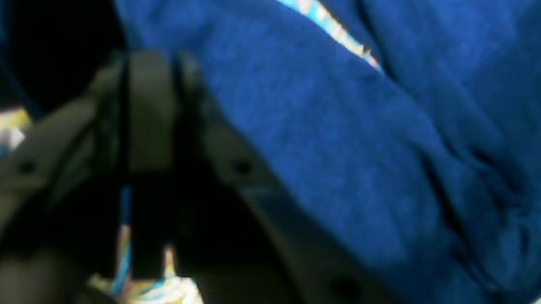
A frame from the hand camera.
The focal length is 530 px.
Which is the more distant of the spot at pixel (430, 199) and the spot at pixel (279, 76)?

the spot at pixel (430, 199)

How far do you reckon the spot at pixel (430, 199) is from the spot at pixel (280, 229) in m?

about 0.298 meters

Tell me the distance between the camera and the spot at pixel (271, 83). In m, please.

about 0.225 meters

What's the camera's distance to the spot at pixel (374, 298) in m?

about 0.068 meters

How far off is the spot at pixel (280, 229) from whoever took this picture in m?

about 0.075 meters

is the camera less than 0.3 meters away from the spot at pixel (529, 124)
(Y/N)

N

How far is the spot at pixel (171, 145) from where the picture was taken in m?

about 0.096 meters

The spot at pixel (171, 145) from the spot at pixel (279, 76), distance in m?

about 0.136 meters

